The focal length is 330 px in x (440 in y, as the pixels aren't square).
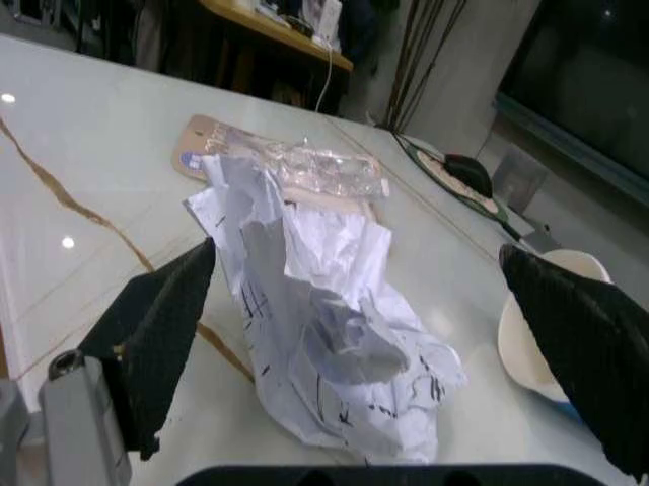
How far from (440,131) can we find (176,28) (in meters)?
1.80

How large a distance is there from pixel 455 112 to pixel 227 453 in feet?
8.35

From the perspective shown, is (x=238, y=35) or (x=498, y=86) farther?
(x=498, y=86)

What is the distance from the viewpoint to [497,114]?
2.16 metres

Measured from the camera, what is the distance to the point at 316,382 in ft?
0.40

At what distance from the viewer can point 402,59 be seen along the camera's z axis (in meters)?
2.21

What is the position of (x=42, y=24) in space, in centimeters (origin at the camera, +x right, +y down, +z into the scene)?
(-191.1, -112.0, 222.9)

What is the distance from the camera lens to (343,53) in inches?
80.13

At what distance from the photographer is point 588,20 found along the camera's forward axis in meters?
1.74

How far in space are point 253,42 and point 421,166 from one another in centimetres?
88.9

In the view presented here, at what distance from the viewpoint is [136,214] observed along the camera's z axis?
18.8 cm

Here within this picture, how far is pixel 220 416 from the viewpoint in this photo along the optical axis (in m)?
0.13

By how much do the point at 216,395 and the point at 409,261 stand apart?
209 millimetres

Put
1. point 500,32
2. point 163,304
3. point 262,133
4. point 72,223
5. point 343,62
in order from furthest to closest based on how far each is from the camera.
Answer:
point 500,32
point 343,62
point 262,133
point 72,223
point 163,304

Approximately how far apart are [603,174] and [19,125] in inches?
89.20

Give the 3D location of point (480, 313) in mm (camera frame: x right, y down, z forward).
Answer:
(142, 47, 294)

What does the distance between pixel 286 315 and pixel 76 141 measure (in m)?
0.18

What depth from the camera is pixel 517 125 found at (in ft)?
6.84

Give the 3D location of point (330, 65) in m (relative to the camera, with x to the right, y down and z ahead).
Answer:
(0.037, -0.616, 1.511)

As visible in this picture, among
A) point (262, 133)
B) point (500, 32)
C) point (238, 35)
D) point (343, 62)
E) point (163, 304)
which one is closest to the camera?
point (163, 304)

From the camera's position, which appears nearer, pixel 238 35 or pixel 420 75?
pixel 238 35

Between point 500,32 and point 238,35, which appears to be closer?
point 238,35

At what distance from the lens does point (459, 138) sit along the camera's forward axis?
2.32m
